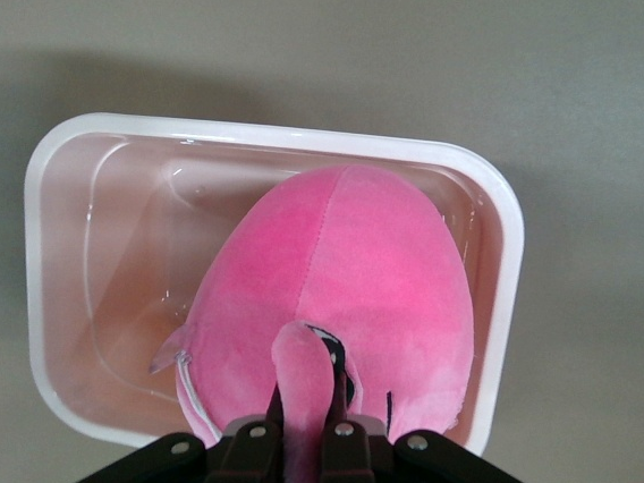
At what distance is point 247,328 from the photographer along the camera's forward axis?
17.6 centimetres

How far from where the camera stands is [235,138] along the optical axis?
0.269 meters

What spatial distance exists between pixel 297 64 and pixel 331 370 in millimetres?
322

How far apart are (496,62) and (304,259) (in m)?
0.288

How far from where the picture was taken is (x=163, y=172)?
42.0 centimetres

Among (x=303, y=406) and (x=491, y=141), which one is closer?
(x=303, y=406)

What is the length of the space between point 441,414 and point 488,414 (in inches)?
4.09

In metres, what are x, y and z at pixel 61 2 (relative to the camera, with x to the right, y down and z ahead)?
(-0.246, -0.227, 0.420)

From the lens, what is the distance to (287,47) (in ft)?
1.284

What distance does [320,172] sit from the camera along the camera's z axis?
0.221m

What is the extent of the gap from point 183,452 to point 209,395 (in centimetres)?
6.7

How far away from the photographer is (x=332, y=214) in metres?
0.198

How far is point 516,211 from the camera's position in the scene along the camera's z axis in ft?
0.827

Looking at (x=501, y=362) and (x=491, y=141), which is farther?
(x=491, y=141)

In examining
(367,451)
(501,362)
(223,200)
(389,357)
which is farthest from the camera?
(223,200)

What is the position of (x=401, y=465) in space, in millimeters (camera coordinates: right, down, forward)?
(20, 55, 107)

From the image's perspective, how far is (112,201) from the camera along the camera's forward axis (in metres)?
0.371

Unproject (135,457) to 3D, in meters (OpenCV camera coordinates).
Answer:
(-0.045, 0.053, 0.109)

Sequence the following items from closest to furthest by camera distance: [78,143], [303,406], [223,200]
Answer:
[303,406]
[78,143]
[223,200]

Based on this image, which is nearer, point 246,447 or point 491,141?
point 246,447

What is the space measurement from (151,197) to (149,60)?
129 mm

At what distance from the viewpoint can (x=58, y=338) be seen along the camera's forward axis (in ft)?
1.096

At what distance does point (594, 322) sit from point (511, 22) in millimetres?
278
